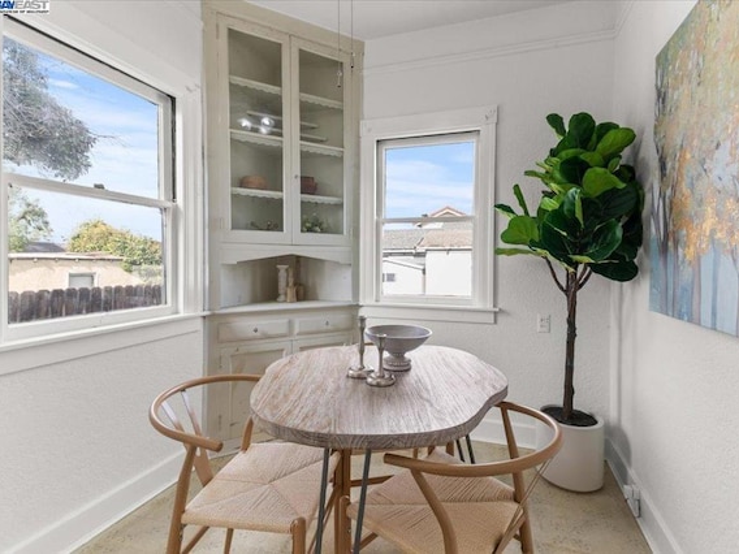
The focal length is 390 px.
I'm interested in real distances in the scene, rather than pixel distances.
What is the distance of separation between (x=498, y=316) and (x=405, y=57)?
199cm

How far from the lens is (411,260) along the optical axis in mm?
2987

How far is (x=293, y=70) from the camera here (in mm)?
2770

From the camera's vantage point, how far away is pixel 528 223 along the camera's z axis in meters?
2.12

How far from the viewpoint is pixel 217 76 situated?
2.53 meters

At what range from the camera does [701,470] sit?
1.34 m

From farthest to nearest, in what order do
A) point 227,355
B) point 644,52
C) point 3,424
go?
point 227,355 → point 644,52 → point 3,424

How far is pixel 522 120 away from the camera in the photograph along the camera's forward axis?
2.63 metres

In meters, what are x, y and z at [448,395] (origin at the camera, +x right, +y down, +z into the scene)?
(0.26, 0.39, 1.27)

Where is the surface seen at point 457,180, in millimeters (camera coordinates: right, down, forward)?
(643, -706, 2857)

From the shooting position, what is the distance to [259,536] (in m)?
1.80

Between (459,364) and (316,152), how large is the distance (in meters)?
1.99

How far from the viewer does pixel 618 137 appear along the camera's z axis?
1.90 m

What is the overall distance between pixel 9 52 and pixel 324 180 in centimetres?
178

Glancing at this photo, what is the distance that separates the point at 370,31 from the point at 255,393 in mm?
2682

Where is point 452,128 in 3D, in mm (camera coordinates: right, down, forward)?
(586, -1053, 2771)

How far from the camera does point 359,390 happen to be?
1312mm

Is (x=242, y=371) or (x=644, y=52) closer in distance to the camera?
(x=644, y=52)

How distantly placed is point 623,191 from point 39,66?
2.67 meters

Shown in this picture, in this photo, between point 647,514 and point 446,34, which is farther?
point 446,34

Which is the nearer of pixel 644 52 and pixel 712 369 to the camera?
pixel 712 369

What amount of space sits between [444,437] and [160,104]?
237 cm

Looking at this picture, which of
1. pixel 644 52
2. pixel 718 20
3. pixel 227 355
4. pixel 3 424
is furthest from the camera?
pixel 227 355
